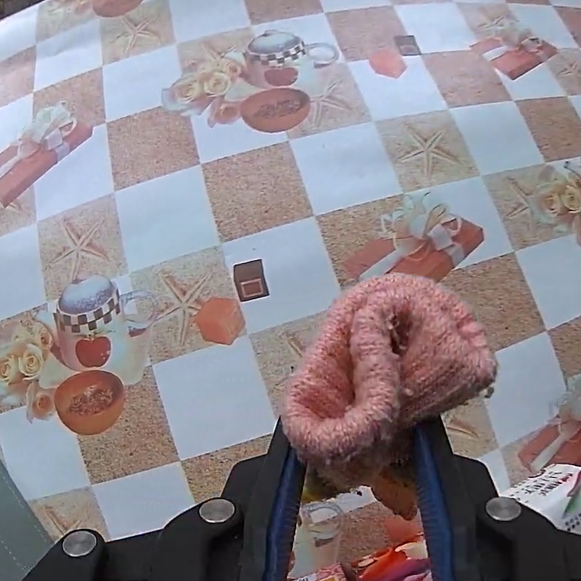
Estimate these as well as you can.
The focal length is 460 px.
[request] Using depth, how far is the pink sock at (385, 373) from the table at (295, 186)?
[reply] Somewhere around 9.4 inches.
[request] For the pink sock, is its width over 2 inches? Reply YES or NO.
[reply] NO.
[request] how long is the thing, the pink sock
[reply] 2.0 inches end to end.
